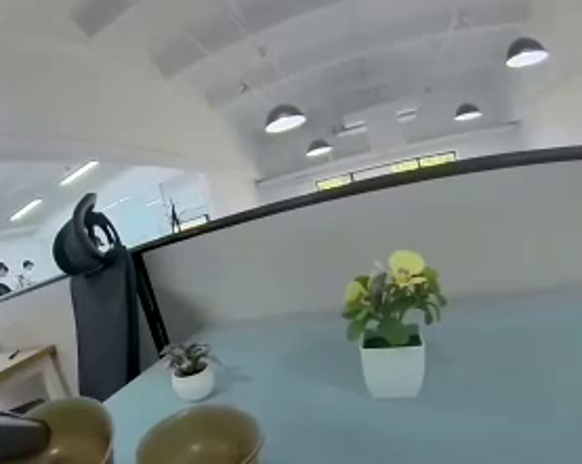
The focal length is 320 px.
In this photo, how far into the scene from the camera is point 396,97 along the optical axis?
5.46 meters

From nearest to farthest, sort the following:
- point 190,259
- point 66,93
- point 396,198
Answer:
point 396,198
point 190,259
point 66,93

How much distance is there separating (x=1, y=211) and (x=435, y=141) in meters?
7.01

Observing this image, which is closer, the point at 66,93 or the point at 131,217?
the point at 66,93

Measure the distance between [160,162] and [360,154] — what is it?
11.194 ft

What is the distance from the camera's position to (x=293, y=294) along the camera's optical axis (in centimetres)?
72.3

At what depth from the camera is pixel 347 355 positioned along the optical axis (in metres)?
0.46

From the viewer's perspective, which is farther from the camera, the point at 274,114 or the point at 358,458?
the point at 274,114

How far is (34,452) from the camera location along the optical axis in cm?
15.2

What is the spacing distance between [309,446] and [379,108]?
6027 millimetres

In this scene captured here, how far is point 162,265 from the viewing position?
0.80 metres

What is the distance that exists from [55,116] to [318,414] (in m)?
3.54

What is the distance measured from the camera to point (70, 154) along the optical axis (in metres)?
2.75

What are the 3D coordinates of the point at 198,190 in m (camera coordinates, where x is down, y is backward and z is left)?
(-0.717, -5.088, 1.444)

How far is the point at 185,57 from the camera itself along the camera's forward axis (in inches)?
158.17

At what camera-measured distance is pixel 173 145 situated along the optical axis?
171.73 inches

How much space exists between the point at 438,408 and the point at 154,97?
469.8cm

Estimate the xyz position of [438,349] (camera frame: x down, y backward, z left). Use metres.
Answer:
(0.154, -0.439, -0.217)

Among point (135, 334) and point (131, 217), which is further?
point (131, 217)

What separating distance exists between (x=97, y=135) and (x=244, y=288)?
10.847ft

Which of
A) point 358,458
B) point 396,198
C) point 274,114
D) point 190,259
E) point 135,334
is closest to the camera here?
point 358,458

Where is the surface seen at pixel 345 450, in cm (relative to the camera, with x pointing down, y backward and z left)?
(19.7, -25.9, -6.4)

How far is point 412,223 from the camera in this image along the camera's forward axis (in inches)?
25.95
